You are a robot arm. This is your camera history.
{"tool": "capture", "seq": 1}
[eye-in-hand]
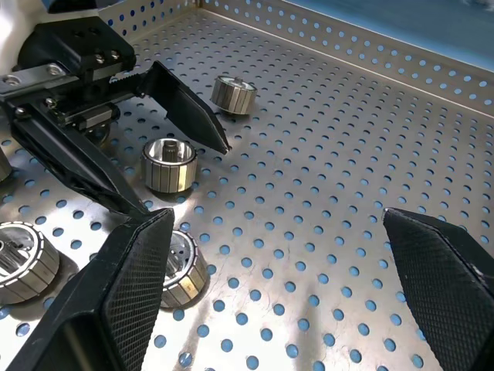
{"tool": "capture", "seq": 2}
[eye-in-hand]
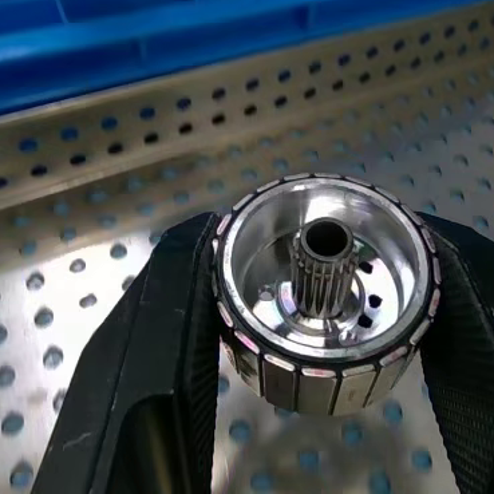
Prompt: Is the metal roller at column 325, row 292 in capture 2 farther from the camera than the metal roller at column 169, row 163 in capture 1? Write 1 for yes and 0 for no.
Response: 0

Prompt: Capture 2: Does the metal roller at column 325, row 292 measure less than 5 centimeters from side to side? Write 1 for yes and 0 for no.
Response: 1

